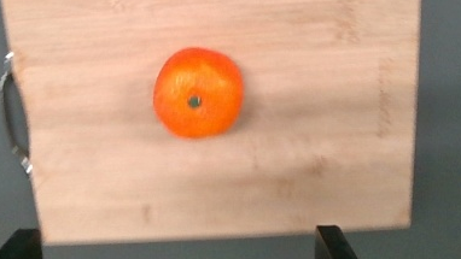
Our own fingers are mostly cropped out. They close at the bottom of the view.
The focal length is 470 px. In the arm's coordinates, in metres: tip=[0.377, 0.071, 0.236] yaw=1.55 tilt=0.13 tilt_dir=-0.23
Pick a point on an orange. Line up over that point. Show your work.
Orange: at (199, 84)
Going straight down, the gripper lands at: (201, 115)
Offset right in the picture ≈ -0.001 m
Offset up in the picture ≈ 0.022 m
Picture right, in the arm's axes = (cos(yaw), sin(yaw)) = (cos(1.55), sin(1.55)) = (0.021, 1.000)
Picture up, in the arm's axes = (-sin(yaw), cos(yaw)) = (-1.000, 0.021)
Move = offset right * picture right + offset up * picture up = -0.001 * (0.021, 1.000) + 0.022 * (-1.000, 0.021) = (-0.022, -0.001) m
Goal = tip + move = (0.377, 0.071) + (-0.022, -0.001) = (0.355, 0.070) m
Length of the move = sqrt((-0.022)^2 + (-0.001)^2) = 0.022 m
Lined up before the move (within 0.02 m)? 0.022 >= 0.02, so no
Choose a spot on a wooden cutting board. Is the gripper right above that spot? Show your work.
Wooden cutting board: at (317, 28)
Going straight down, the gripper lands at: (201, 115)
Offset right in the picture ≈ 0.092 m
Offset up in the picture ≈ 0.056 m
Picture right, in the arm's axes = (cos(yaw), sin(yaw)) = (cos(1.55), sin(1.55)) = (0.021, 1.000)
Picture up, in the arm's axes = (-sin(yaw), cos(yaw)) = (-1.000, 0.021)
Move = offset right * picture right + offset up * picture up = 0.092 * (0.021, 1.000) + 0.056 * (-1.000, 0.021) = (-0.054, 0.093) m
Goal = tip + move = (0.377, 0.071) + (-0.054, 0.093) = (0.323, 0.164) m
Length of the move = sqrt((-0.054)^2 + 0.093^2) = 0.108 m
Lined up (within 0.02 m)? 0.108 >= 0.02, so no
